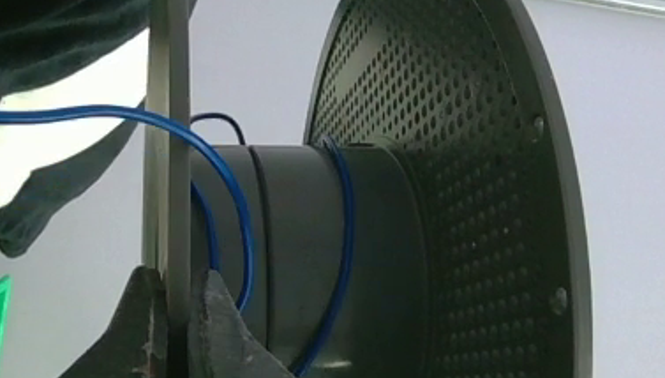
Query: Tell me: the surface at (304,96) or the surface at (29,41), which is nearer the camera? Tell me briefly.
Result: The surface at (29,41) is nearer the lens.
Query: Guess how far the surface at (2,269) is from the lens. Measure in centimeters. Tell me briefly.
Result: Approximately 79.4cm.
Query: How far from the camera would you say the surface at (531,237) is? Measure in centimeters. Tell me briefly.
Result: About 13.8cm from the camera.
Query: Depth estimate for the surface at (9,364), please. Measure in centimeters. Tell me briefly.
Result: Maybe 78.6cm.
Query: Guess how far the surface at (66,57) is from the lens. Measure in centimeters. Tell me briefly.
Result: Maybe 35.4cm.
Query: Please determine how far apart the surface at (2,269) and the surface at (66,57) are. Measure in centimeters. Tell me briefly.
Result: About 52.1cm apart.
